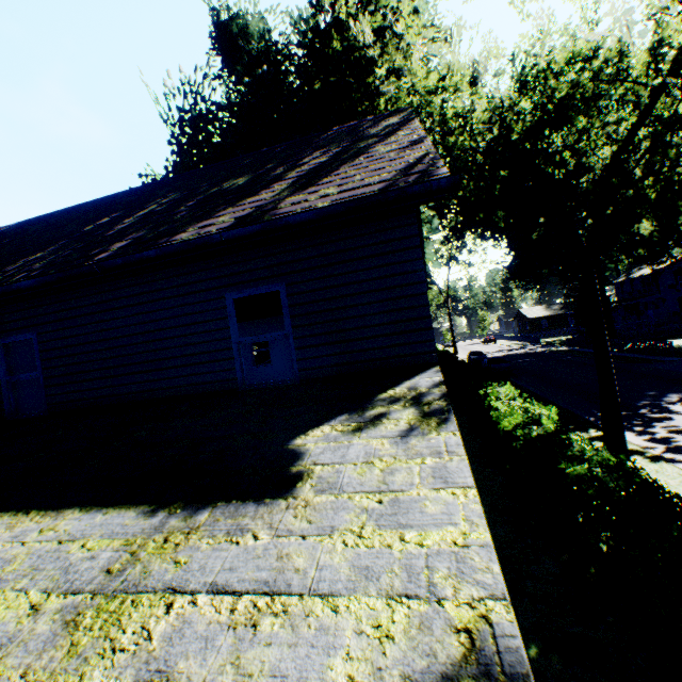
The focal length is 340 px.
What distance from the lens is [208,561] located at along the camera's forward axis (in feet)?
6.59

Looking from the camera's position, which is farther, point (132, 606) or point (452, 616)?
point (132, 606)

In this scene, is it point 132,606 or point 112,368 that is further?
point 112,368

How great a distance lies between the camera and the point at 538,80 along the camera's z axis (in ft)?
33.9

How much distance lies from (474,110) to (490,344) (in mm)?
67281

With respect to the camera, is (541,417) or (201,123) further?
(201,123)

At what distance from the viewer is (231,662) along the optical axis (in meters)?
1.43

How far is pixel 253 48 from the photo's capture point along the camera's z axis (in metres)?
19.2

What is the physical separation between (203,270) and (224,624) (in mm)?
5002

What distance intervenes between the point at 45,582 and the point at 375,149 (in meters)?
7.43

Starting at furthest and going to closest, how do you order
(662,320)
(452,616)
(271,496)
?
(662,320) > (271,496) > (452,616)

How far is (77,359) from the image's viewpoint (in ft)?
20.3

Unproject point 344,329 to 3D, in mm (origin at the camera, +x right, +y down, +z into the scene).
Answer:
(56, -167, 5082)

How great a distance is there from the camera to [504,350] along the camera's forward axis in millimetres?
55250

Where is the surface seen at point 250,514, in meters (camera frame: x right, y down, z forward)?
(-0.62, 1.20, 2.36)

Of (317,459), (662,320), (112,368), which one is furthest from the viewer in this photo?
(662,320)

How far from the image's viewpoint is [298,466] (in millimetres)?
2857

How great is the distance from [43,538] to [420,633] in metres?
2.81

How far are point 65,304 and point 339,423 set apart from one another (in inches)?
232

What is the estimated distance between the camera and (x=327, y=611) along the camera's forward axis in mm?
1564

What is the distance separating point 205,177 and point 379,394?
8.82 meters

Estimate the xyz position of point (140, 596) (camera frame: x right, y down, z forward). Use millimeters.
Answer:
(-1091, 1387, 1853)

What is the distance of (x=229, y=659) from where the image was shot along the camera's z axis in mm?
1439
